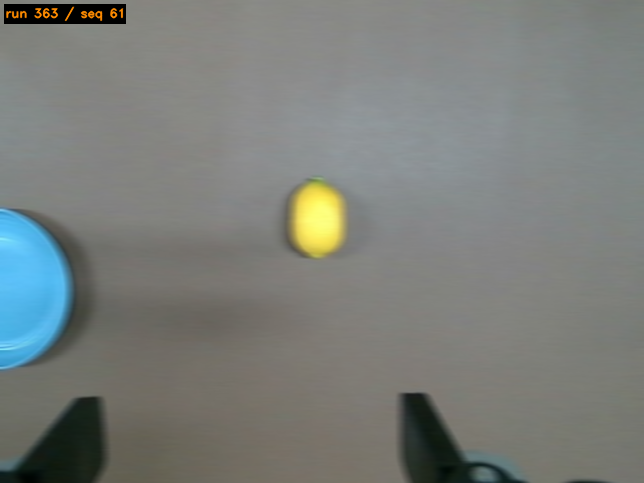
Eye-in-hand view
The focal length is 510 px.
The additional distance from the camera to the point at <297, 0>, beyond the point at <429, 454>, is 18 inches.
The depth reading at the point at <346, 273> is 25 inches.
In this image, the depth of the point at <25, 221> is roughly 23 inches.
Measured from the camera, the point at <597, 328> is 26 inches away.
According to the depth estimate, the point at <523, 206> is 25 inches from the camera.
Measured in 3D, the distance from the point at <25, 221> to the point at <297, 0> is 16 inches.
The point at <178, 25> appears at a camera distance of 23 inches.
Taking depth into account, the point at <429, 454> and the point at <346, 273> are 20 inches apart.
